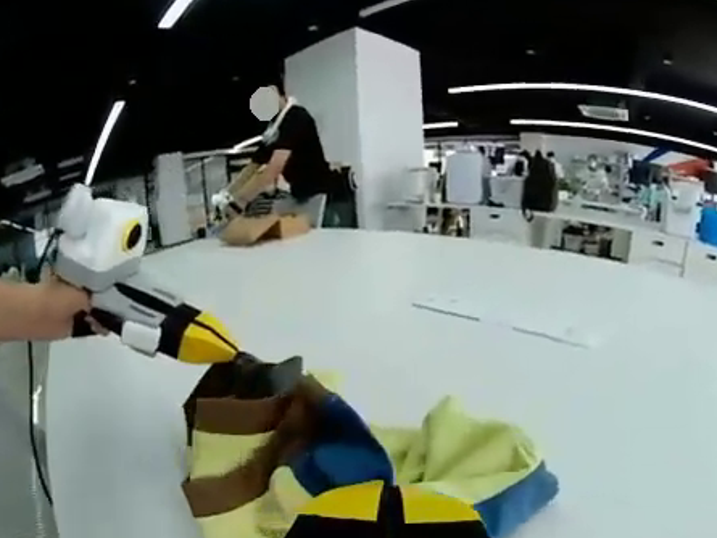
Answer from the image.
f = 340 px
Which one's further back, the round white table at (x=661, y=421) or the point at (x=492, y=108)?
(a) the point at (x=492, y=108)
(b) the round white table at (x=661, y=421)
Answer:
a
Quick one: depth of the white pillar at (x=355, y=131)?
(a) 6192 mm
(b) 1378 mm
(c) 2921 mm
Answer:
c
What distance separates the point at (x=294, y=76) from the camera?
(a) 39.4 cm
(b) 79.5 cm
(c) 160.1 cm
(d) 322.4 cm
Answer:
d
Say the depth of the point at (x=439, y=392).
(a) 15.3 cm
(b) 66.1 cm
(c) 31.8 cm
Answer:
c
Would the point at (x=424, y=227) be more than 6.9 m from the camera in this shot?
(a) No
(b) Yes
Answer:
a
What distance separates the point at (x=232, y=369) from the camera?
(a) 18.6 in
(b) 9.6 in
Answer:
b
